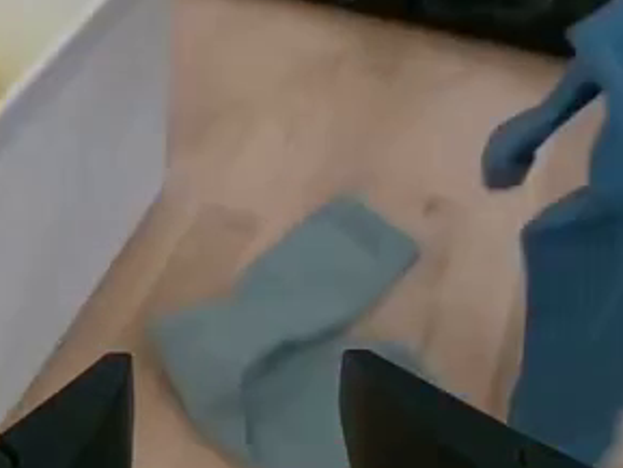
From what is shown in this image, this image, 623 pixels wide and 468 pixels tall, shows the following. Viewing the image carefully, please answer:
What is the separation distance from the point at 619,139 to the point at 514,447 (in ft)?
0.72

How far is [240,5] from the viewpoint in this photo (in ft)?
2.39

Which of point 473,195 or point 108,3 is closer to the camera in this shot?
point 108,3

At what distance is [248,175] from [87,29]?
25.2 cm

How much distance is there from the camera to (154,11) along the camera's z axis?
1.341 feet

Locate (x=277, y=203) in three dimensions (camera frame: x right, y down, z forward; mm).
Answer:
(-29, -24, 561)

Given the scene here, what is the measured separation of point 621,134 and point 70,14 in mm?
366

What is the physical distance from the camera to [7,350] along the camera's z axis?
0.38 m

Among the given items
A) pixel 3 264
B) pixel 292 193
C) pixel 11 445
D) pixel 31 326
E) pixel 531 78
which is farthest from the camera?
pixel 531 78

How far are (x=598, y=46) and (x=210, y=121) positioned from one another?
0.39 metres

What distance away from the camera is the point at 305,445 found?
0.43 m

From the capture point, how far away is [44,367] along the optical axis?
0.44 metres

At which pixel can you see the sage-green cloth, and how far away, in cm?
[292, 343], 46.2 cm

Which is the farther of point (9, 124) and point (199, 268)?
point (199, 268)

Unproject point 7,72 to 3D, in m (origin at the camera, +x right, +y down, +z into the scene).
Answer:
(-0.246, -0.133, 0.536)

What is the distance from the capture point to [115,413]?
0.08m

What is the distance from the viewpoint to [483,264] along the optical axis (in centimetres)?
54.2

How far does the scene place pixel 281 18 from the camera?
0.72 metres
